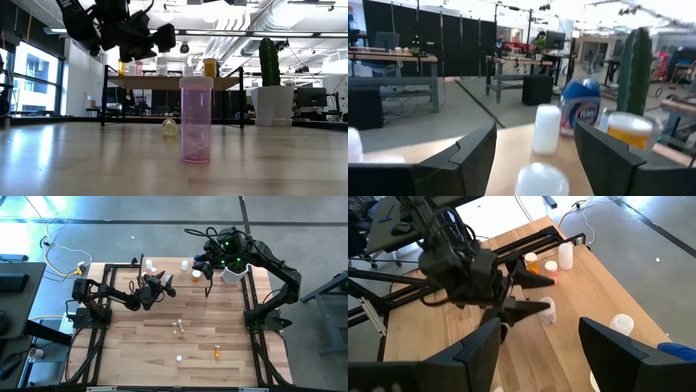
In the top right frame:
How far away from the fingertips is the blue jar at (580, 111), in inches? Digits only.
7.2
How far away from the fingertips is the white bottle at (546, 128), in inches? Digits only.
4.7
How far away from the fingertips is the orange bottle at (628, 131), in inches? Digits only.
5.4
